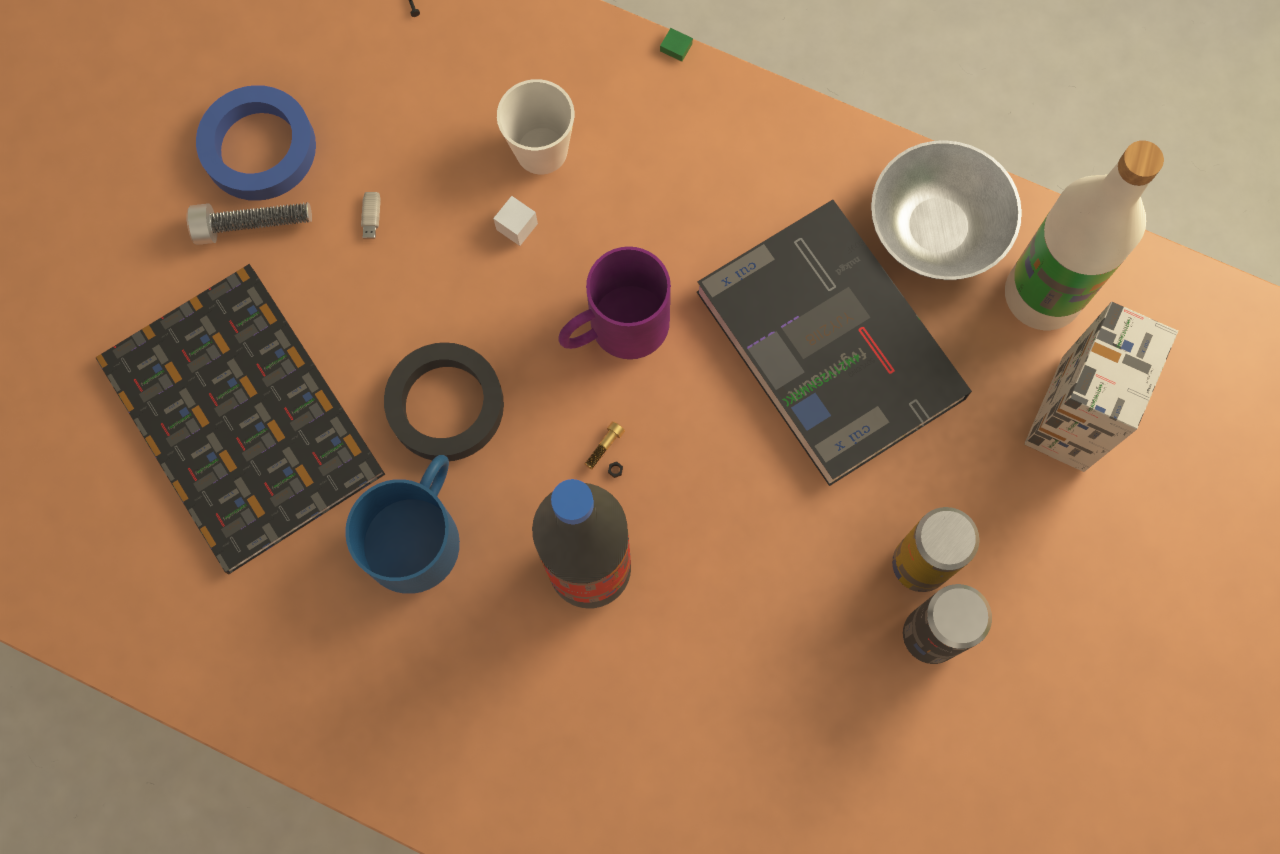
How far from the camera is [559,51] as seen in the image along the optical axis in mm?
1498

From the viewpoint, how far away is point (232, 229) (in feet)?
4.71

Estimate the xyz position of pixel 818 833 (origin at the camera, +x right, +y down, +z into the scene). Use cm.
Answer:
(15.6, 35.6, 130.4)

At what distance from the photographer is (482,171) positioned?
1466 mm

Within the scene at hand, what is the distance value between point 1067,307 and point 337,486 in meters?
0.69

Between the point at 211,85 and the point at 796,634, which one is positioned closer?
the point at 796,634

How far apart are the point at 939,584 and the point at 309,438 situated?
59.0 cm

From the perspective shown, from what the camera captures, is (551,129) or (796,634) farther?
(551,129)

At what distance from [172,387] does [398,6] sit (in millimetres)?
450

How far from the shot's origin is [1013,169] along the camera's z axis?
2.33 metres

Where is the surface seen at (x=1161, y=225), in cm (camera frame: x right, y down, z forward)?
(80.6, -31.2, 230.5)

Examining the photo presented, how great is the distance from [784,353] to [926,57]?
1171 mm

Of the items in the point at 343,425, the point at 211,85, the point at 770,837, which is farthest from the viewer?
the point at 211,85

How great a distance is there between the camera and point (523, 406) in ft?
4.61

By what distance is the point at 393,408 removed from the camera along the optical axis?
1.38 meters

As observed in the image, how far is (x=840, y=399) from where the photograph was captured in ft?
4.50

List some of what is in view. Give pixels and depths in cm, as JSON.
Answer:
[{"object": "bottle", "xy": [583, 543], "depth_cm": 114.0}, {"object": "bolt", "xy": [605, 444], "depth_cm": 138.2}]

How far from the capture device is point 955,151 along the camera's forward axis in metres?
1.43
